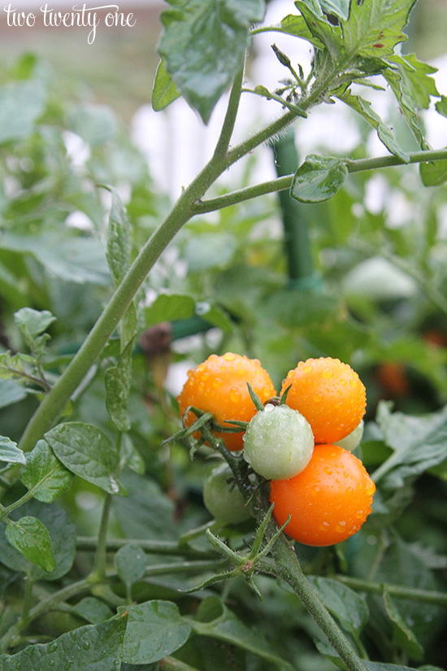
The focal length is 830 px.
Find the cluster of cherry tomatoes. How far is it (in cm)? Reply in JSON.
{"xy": [291, 440], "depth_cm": 21.2}
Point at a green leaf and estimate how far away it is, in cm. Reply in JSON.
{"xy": [232, 631], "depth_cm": 26.0}
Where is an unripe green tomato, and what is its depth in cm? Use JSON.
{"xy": [278, 442], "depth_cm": 21.0}
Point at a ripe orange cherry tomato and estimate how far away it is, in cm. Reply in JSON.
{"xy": [324, 498], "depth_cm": 22.2}
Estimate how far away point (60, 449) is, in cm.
23.7
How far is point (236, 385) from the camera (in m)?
0.23
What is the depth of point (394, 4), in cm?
22.0
